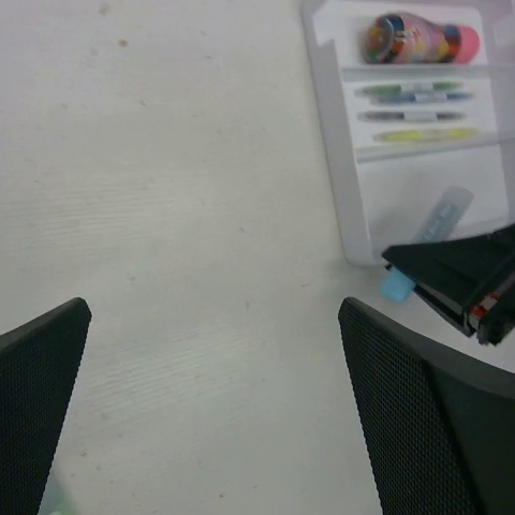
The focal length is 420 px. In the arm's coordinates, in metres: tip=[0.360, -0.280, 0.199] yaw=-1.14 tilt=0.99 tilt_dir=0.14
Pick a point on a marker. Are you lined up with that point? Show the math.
Marker: at (440, 221)
Spot straight below the gripper: (121, 312)
Error right in the image ~ 0.314 m
Error up in the image ~ 0.089 m
Image right, in the arm's axes = (cos(yaw), sin(yaw)) = (cos(-1.14), sin(-1.14)) = (0.418, -0.909)
Image up, in the arm's axes = (-sin(yaw), cos(yaw)) = (0.909, 0.418)
Move = error right * image right + error up * image up = 0.314 * (0.418, -0.909) + 0.089 * (0.909, 0.418) = (0.212, -0.248) m
New position = tip + move = (0.360, -0.280) + (0.212, -0.248) = (0.572, -0.528) m
Distance to move = sqrt(0.212**2 + (-0.248)**2) = 0.326 m
Lined up (within 0.02 m)? 0.326 >= 0.02, so no
